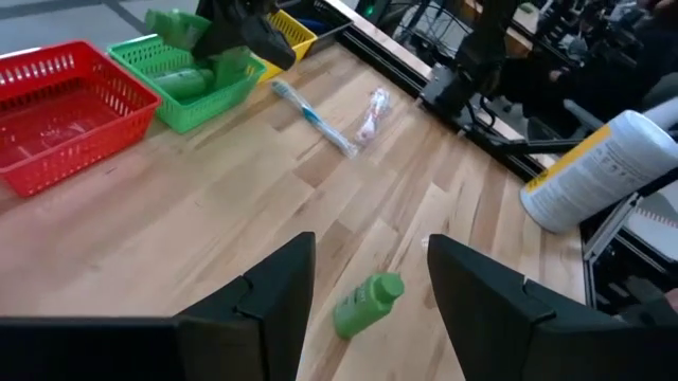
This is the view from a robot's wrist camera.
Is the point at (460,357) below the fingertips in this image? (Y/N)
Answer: Y
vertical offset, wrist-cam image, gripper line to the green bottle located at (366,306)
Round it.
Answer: Down: 14 cm
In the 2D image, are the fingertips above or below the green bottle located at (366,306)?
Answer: Above
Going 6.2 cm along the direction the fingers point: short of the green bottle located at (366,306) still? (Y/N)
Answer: Y
